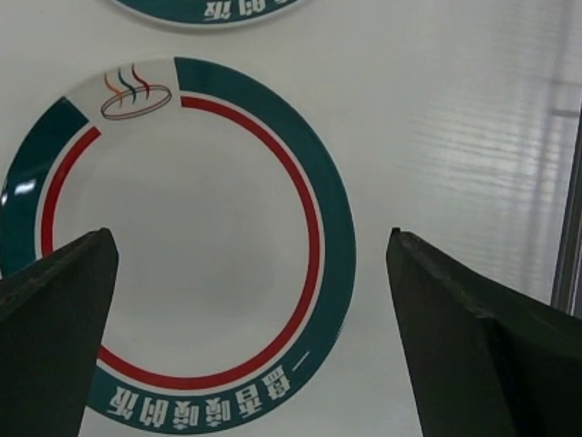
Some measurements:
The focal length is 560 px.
- depth of point (10, 257)
A. 12.9 inches
B. 22.6 inches
- A.
- Find the distance between point (483, 339) and point (125, 119).
A. 10.4 inches
B. 4.4 inches
C. 16.0 inches
D. 6.8 inches
- A.
- How far away does point (540, 119) sit from the point where this was shot?
A. 30.7 inches
B. 51.4 inches
C. 18.3 inches
D. 10.9 inches
- D.
- Point (162, 176) vs point (9, 285), which is nearer the lens?
A. point (162, 176)
B. point (9, 285)
- B.
- What's farther from the viewpoint: point (125, 119) or point (483, 339)?
A. point (125, 119)
B. point (483, 339)
- A.
- From the camera, how far is point (325, 436)?
A. 12.3 inches
B. 46.3 inches
C. 23.8 inches
- A.
